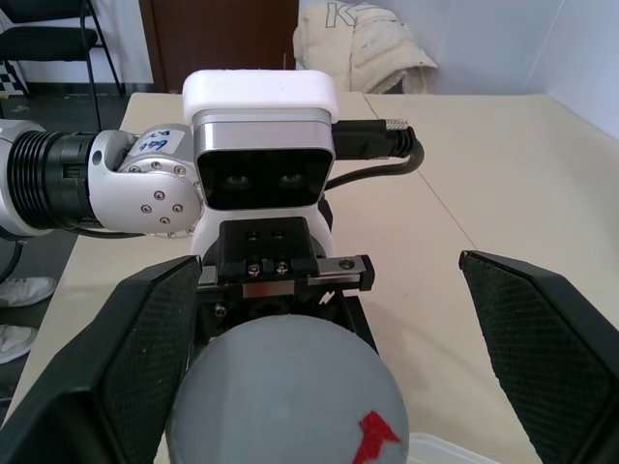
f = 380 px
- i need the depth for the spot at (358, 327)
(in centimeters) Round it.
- approx. 14 cm
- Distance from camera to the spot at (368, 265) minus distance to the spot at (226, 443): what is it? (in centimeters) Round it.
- approx. 7 cm
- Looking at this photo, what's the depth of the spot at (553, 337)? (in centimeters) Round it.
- approx. 7 cm
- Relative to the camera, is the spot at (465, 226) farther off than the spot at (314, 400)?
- yes
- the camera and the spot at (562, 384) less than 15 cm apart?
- yes
